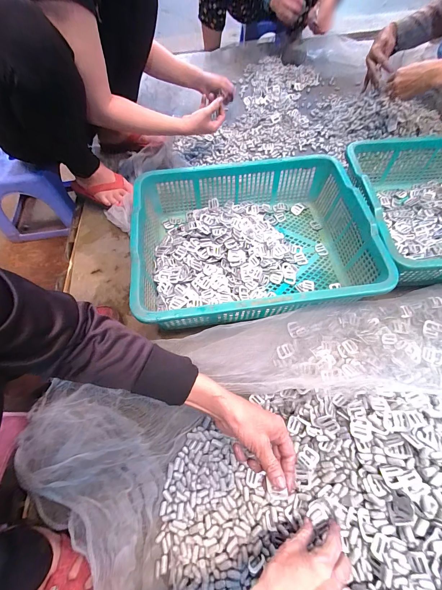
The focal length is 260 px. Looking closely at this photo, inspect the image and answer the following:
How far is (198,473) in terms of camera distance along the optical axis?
41.6cm

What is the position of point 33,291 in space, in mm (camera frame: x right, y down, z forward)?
(-188, -4, 265)

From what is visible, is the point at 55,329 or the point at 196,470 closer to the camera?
the point at 55,329

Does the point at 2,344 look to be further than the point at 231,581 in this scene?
No

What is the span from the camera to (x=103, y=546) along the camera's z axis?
34.2cm

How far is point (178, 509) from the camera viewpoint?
398mm

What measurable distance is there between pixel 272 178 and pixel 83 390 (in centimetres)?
62.2

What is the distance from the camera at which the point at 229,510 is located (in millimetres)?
400

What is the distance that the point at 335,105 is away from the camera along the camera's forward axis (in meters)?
1.01

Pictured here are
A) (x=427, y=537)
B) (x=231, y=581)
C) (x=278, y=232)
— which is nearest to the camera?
(x=427, y=537)

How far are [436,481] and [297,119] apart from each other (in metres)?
1.06

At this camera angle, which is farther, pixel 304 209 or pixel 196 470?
pixel 304 209

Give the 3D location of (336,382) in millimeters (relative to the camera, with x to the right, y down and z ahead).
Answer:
(185, 140, 424)

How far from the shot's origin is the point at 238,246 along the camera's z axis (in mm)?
584

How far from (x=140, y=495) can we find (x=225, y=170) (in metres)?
0.64

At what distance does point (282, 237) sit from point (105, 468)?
0.58m

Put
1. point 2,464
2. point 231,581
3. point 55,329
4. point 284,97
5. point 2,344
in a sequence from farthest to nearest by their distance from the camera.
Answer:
1. point 284,97
2. point 2,464
3. point 231,581
4. point 55,329
5. point 2,344

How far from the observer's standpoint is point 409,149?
0.69 meters

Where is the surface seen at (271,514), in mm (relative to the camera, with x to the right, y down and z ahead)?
(75, 330, 396)

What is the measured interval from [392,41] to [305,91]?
12.66 inches

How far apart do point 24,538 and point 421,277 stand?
2.662ft

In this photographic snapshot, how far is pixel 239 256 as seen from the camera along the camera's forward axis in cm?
58.4

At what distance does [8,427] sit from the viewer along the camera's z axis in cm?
49.5
